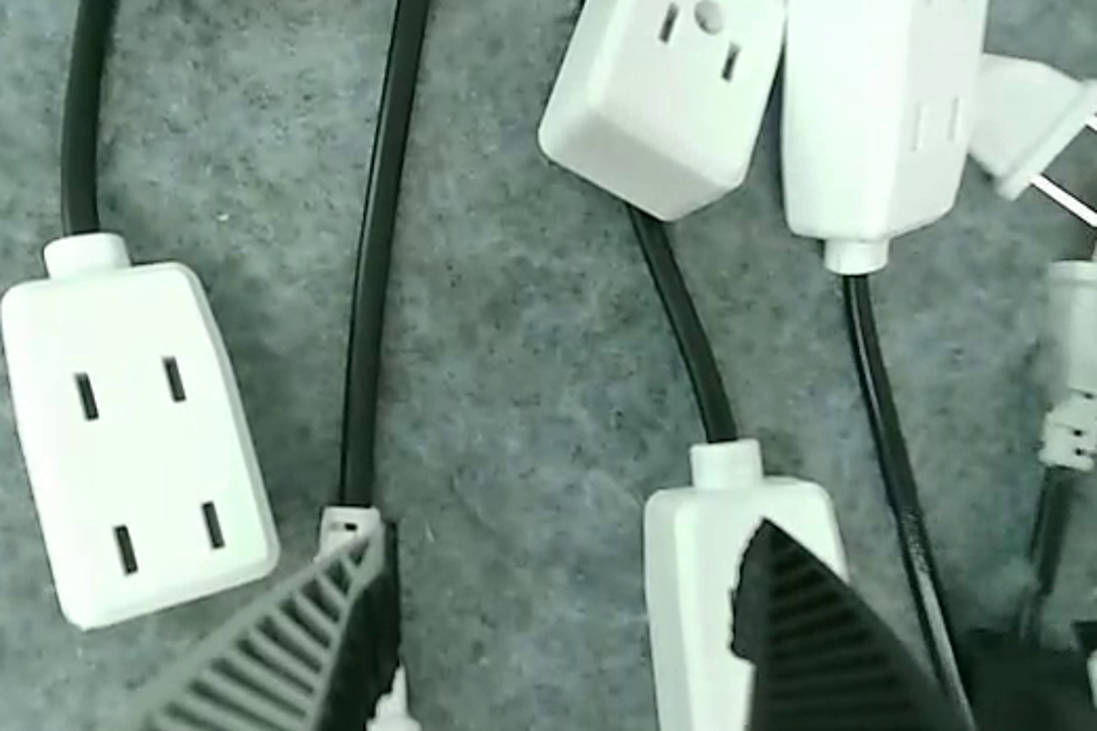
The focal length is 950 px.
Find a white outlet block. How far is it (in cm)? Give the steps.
Pixel: (137, 437)
Edges: (92, 263), (177, 604)
Apparent size = √((177 − 92)² + (604 − 263)²) = 351 px
Actual size ≈ 5.0 cm
Distance = focal length × actual size / apparent size = 950 × 5.0 / 351 = 13.5 cm
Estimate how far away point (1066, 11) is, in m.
0.191
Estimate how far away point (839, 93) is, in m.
0.155
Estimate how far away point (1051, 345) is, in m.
0.187
